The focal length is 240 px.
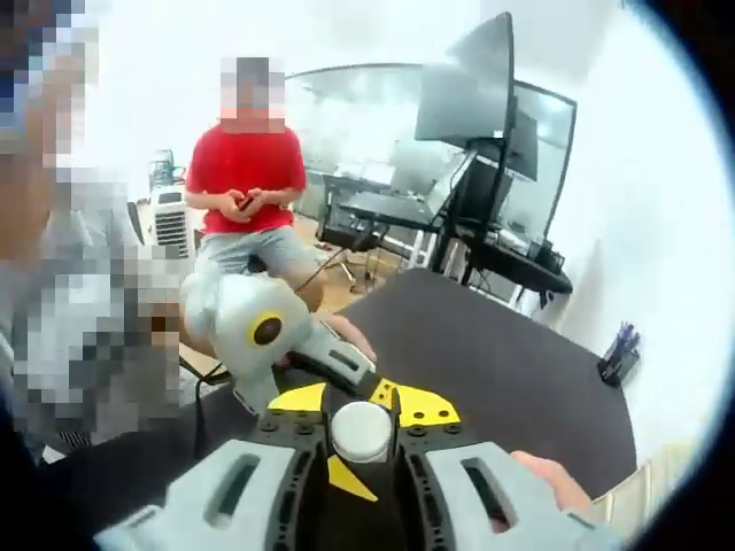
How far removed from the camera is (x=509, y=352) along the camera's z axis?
378mm

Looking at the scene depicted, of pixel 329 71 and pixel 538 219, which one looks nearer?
pixel 538 219

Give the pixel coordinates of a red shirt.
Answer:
(247,172)

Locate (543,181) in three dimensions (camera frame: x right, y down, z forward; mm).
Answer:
(1720, -891, 1747)

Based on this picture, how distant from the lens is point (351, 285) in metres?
1.98

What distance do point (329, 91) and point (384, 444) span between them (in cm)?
366.4

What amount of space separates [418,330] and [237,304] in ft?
1.07

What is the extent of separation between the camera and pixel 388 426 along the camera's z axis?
0.291ft

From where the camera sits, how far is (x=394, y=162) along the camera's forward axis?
2.55 m

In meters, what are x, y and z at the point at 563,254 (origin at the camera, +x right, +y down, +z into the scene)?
(1.339, -0.137, 1.235)

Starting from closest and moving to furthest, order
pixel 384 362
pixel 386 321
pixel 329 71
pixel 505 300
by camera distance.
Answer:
1. pixel 384 362
2. pixel 386 321
3. pixel 505 300
4. pixel 329 71

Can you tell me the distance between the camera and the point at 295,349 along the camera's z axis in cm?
17.7

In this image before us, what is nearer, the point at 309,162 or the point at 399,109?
the point at 399,109

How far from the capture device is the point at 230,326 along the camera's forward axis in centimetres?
12.4

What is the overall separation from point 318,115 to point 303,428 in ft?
11.98

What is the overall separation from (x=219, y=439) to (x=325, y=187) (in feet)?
6.52

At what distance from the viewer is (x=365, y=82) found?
2.34 metres

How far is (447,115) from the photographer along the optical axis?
1.961 ft
